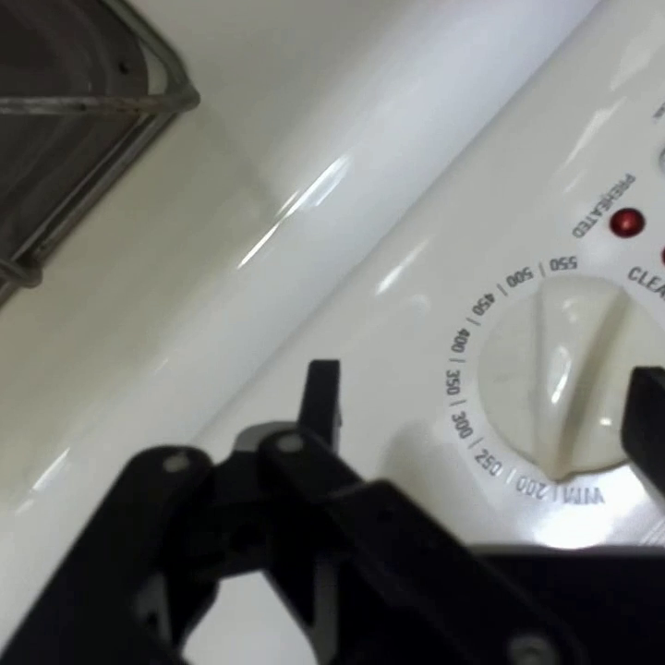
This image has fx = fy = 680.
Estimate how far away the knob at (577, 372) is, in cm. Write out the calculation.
Actual size ~ 5.3 cm
Endpoints: (509, 447), (639, 304)
Size in pixels = sqrt((639 - 509)**2 + (447 - 304)**2) = 193 px
Distance from the camera = focal length * actual size / size in pixels = 680 * 5.3 / 193 = 18.7 cm
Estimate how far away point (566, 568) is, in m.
0.094
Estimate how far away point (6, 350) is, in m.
0.330
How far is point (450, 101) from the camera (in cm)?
35.7
